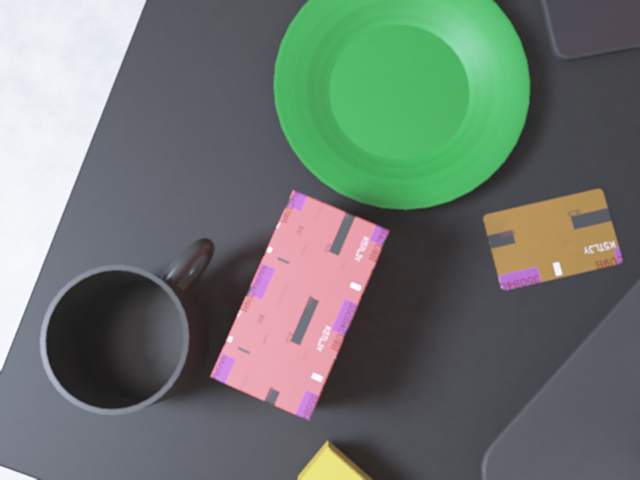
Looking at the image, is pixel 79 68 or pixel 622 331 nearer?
pixel 622 331

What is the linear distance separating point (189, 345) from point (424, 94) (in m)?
0.241

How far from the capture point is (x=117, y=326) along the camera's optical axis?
51.4cm

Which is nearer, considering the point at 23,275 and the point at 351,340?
the point at 351,340

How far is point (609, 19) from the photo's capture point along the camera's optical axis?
53.7cm

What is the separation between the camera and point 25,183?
3.813 ft

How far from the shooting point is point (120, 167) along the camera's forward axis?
0.533 m

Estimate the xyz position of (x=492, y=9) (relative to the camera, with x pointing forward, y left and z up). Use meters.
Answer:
(0.526, -0.120, 0.160)

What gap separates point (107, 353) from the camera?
0.511 meters

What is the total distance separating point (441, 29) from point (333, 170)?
0.429 feet

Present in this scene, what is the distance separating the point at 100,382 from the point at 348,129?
242 millimetres

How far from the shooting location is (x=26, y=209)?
115.7cm

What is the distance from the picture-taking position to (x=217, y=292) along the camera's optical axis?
520 mm

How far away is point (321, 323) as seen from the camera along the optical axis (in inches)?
17.39

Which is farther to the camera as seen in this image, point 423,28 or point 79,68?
point 79,68

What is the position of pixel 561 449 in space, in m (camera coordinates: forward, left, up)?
(0.495, -0.158, -0.137)

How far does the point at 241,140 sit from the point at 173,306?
0.411 feet
